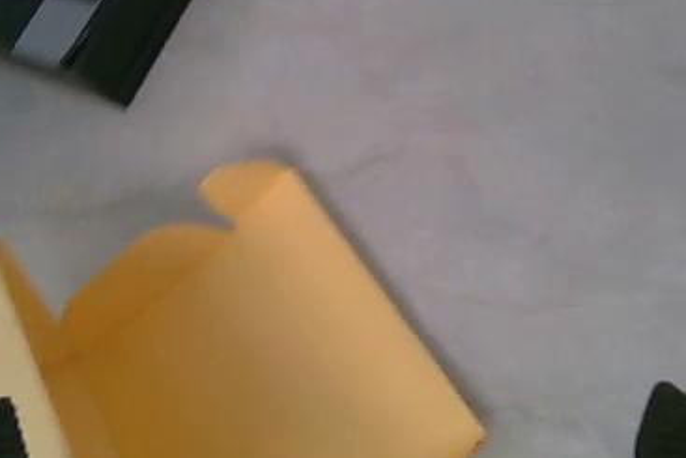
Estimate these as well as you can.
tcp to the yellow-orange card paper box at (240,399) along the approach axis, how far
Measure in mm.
Around 172 millimetres forward.
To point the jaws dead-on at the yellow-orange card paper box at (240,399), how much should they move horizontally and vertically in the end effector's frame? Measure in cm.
You'd move 3.7 centimetres to the left and 16.3 centimetres down.
